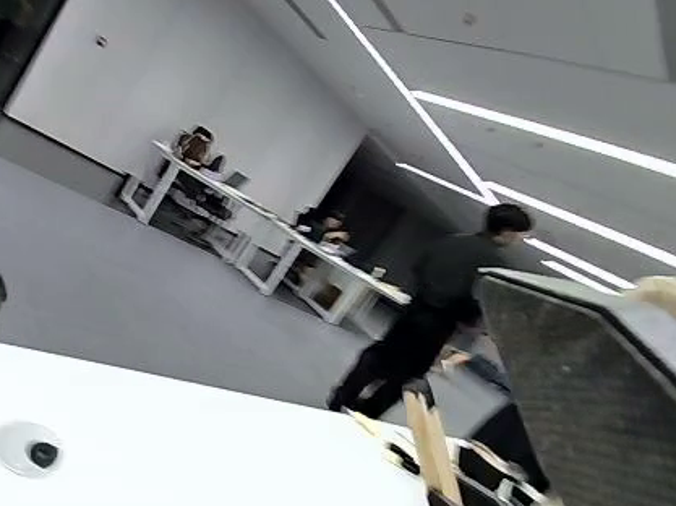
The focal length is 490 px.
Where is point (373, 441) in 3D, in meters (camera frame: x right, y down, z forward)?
(0.063, 0.344, 0.896)

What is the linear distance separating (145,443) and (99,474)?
0.074m

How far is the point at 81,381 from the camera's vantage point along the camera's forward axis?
1.511ft

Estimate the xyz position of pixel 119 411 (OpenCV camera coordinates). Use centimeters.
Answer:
(-21.7, 15.7, 45.8)

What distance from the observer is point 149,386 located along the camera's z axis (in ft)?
1.767

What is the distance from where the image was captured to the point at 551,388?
0.077m

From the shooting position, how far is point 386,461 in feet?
2.790

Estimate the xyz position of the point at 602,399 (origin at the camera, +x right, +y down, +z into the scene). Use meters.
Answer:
(0.033, 0.019, 0.067)

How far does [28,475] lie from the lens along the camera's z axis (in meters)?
0.321

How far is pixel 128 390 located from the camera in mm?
502

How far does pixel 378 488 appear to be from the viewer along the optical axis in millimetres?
716

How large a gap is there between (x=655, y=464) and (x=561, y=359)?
0.057 feet

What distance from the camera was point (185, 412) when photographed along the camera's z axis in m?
0.541

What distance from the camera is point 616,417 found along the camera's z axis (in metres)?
0.065

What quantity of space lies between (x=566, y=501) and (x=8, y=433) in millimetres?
403
